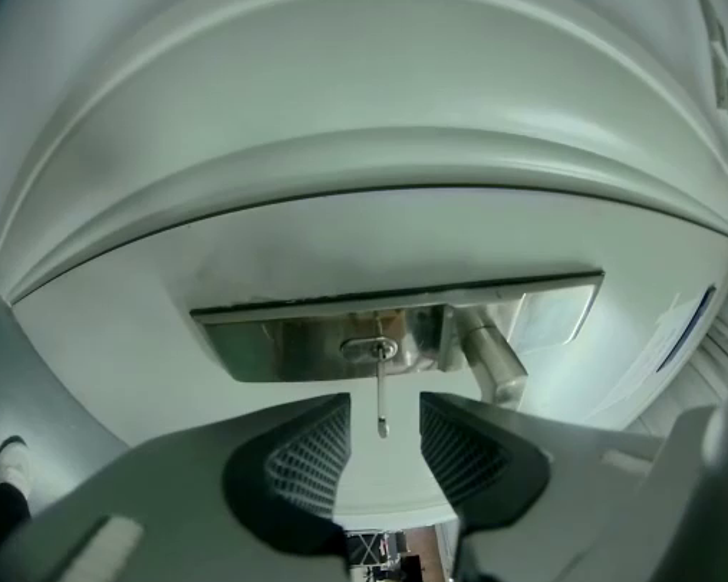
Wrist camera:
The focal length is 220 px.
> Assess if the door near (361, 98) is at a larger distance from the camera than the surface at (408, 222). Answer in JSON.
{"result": false}
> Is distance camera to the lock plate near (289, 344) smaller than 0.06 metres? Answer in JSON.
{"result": false}
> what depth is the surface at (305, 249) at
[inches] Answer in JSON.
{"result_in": 4.5}
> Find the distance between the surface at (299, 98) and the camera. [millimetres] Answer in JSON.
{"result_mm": 75}
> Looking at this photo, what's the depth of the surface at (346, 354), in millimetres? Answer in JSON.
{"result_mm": 139}
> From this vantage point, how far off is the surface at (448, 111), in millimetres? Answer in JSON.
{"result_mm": 77}
